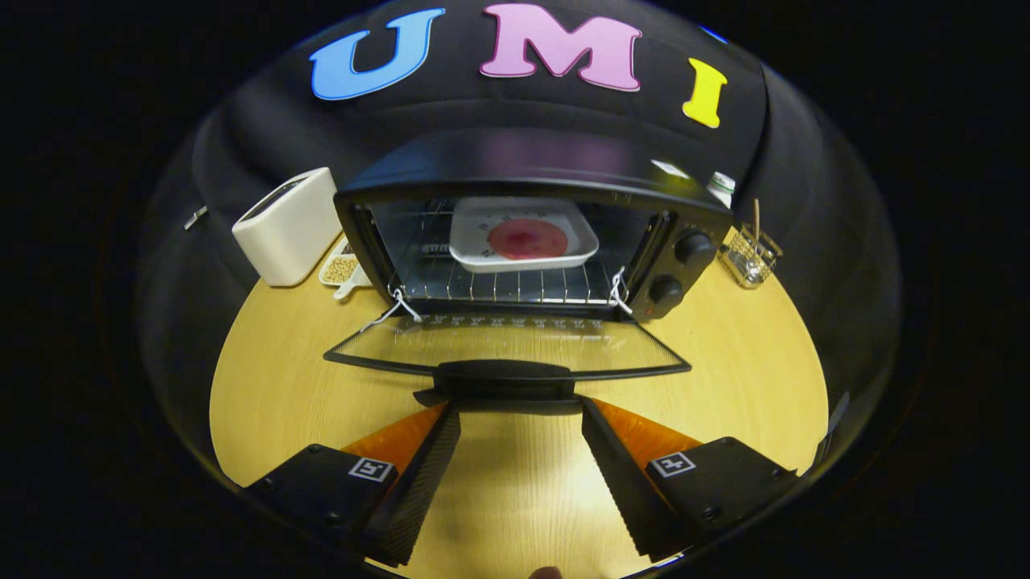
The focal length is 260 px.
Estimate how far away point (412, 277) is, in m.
0.280
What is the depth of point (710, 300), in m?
0.329
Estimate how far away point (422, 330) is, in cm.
28.4
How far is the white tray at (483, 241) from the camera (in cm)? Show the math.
Real size ≈ 16.3 cm
Edges: (450, 235), (595, 235)
Apparent size = 595 − 450 = 145 px
Depth = focal length × real size ÷ apparent size = 260 × 16.3 ÷ 145 = 29.2 cm
